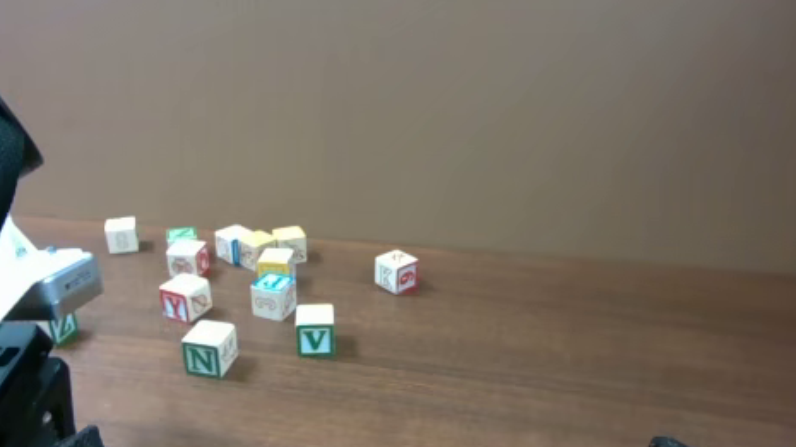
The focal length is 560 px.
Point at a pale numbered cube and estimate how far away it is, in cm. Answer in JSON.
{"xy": [185, 292], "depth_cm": 47.5}
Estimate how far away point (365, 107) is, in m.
0.585
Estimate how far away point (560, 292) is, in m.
0.545
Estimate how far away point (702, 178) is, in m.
0.562
